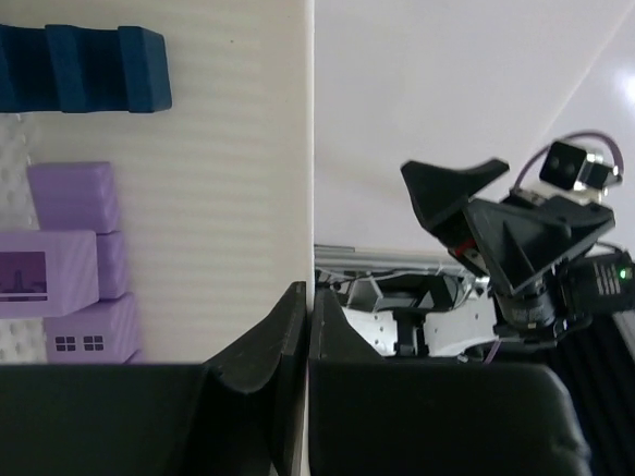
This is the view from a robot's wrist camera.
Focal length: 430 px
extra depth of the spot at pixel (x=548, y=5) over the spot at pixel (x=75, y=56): 0.345 m
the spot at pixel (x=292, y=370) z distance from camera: 0.085 m
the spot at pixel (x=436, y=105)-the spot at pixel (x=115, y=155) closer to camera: the spot at pixel (x=115, y=155)
